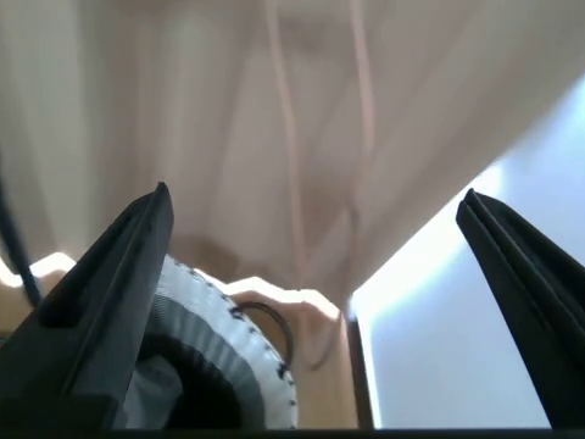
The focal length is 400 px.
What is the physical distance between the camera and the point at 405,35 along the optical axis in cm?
64.8

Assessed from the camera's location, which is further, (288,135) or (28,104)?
(288,135)

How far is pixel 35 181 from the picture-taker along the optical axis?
78.0 centimetres

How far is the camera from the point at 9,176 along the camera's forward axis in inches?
30.33

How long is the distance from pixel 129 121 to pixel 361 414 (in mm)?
927

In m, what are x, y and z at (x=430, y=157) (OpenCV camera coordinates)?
(0.294, -0.131, 0.846)

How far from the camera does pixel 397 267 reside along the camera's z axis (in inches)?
41.24

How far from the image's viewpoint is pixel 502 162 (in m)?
0.81

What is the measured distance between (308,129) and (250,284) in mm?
583

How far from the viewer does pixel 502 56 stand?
2.210 feet

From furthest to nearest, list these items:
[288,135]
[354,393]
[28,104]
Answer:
[354,393] → [288,135] → [28,104]

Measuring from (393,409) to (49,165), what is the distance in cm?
95.8

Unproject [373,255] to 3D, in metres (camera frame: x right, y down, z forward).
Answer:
(0.218, 0.097, 1.072)

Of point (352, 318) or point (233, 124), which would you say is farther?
point (352, 318)

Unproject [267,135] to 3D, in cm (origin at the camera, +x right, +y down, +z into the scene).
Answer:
(-5.0, -16.7, 79.5)

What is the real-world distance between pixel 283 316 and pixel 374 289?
0.924 feet

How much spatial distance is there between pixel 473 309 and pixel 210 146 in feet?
2.10

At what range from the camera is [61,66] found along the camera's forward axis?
0.58 m

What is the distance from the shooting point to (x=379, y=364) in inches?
42.26

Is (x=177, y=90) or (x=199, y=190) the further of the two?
(x=199, y=190)

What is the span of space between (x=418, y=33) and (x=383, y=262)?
0.60 meters

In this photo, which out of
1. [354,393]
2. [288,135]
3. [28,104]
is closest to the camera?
[28,104]

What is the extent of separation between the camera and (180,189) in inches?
34.54
